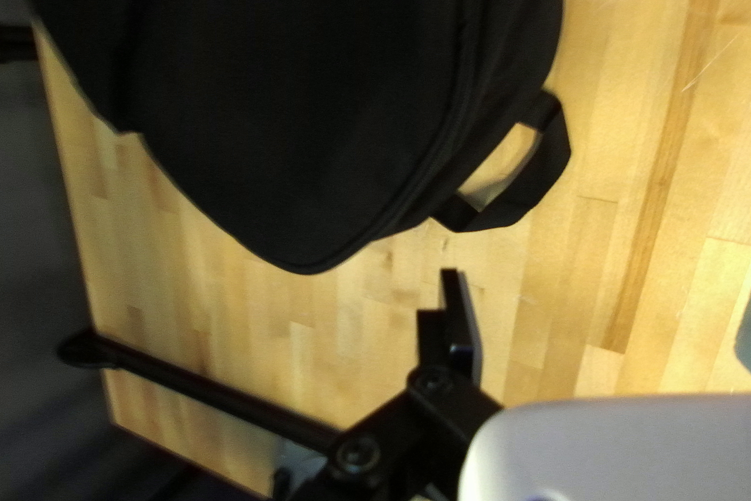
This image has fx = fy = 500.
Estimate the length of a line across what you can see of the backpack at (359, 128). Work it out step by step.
True span ≈ 32.7 cm
Edge pixels: (114, 128), (566, 128)
Span in the image = 566 − 114 = 452 px
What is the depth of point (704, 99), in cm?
30.5
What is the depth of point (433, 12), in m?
0.254
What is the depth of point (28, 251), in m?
0.722
